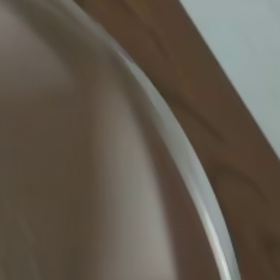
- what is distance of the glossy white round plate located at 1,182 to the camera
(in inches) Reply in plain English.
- 4.6 inches or so.
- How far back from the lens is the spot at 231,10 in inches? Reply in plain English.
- 17.3 inches, roughly.
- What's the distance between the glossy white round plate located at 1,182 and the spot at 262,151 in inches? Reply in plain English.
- My estimate is 17.2 inches.
